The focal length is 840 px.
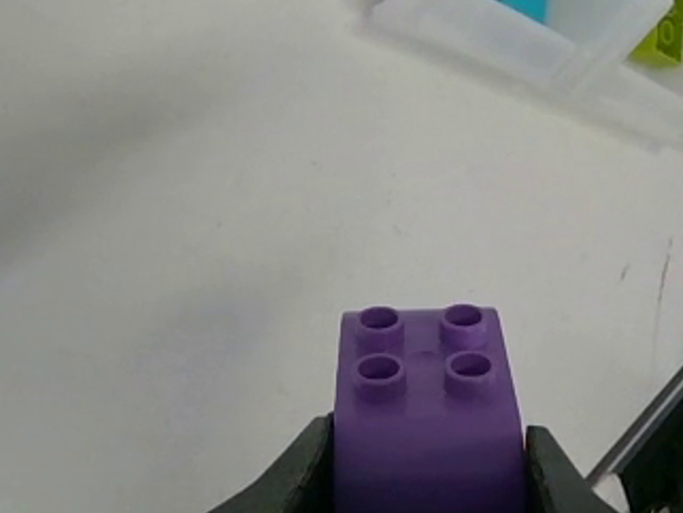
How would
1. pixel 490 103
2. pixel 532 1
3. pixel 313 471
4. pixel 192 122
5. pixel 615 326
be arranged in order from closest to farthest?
pixel 313 471, pixel 192 122, pixel 532 1, pixel 490 103, pixel 615 326

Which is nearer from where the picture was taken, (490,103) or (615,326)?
(490,103)

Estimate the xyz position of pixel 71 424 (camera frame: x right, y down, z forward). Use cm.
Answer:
(-9.1, 5.8, 29.7)

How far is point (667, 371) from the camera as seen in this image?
0.52 metres

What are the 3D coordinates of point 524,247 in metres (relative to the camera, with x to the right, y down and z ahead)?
(0.097, -0.005, 0.437)

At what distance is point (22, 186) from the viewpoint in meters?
0.29

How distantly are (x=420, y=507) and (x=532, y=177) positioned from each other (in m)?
0.34

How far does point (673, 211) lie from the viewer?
524 mm

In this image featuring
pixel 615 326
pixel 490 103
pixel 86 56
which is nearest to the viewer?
pixel 86 56

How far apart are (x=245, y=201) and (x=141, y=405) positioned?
0.286 feet

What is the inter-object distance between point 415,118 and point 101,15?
0.473 feet

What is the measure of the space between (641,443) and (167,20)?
14.23 inches

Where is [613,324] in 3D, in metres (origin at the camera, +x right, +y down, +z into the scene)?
(0.165, 0.041, 0.487)

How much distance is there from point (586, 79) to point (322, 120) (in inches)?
5.47

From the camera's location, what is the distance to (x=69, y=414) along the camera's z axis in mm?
296

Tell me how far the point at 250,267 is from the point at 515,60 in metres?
0.16

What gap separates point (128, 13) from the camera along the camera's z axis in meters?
0.31

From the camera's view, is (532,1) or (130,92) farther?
(532,1)

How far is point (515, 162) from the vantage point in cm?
43.1

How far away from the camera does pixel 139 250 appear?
1.023 feet

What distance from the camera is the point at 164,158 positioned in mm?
318

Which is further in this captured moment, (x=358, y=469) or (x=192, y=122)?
(x=192, y=122)

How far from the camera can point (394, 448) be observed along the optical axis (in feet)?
0.42
